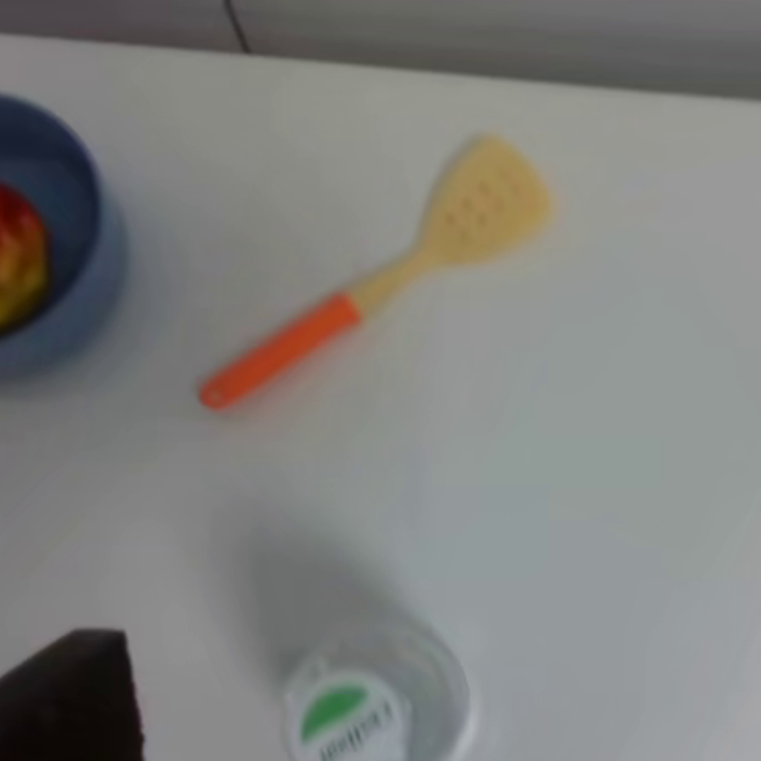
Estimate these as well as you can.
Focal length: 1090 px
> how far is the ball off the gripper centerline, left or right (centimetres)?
left: 22.4
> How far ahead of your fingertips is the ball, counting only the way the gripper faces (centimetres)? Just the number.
34.9
